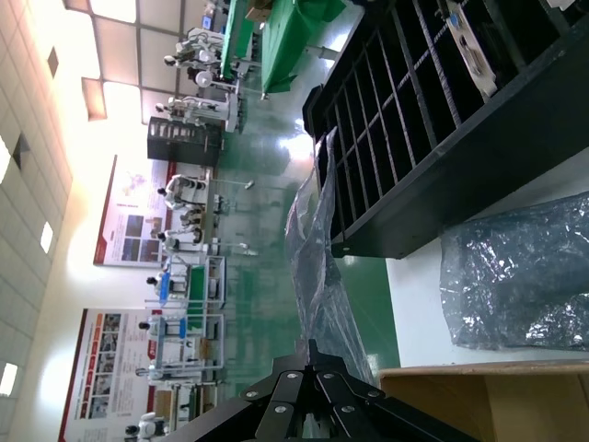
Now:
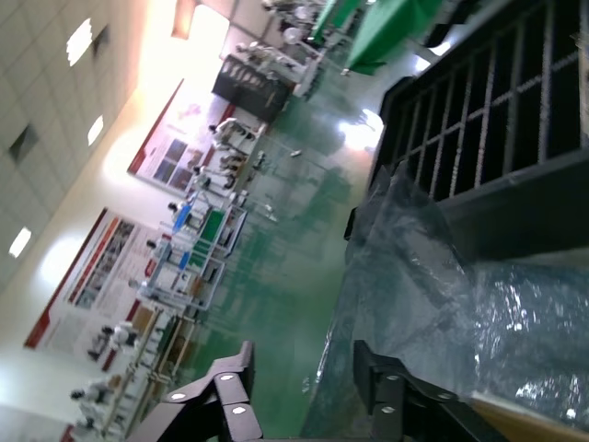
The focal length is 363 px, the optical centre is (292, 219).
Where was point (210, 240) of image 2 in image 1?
[200, 298]
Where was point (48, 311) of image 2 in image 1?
[63, 436]
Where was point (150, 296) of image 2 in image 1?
[162, 377]
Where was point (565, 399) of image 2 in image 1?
[567, 326]
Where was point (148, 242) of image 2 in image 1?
[141, 325]
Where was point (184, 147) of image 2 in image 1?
[141, 220]
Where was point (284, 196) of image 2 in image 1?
[254, 228]
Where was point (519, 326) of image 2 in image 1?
[502, 276]
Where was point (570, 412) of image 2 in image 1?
[576, 337]
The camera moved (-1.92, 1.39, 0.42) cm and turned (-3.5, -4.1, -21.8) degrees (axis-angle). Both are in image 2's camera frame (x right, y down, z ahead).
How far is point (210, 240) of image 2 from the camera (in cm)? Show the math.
Same point in image 1: (200, 298)
Lens distortion: small
With the camera's turn undone = (200, 298) rotated by (3.5, 4.1, 21.8) degrees = (209, 241)
Disparity in x = 209 - 210 = -1 px, too small to triangulate
Depth by eye: about 626.8 cm
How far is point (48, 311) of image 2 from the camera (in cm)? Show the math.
Same point in image 1: (63, 436)
Lens distortion: small
With the camera's turn undone = (63, 436) rotated by (3.5, 4.1, 21.8) degrees = (48, 311)
Disparity in x = 48 - 48 = 0 px, too small to triangulate
Depth by eye: about 605.6 cm
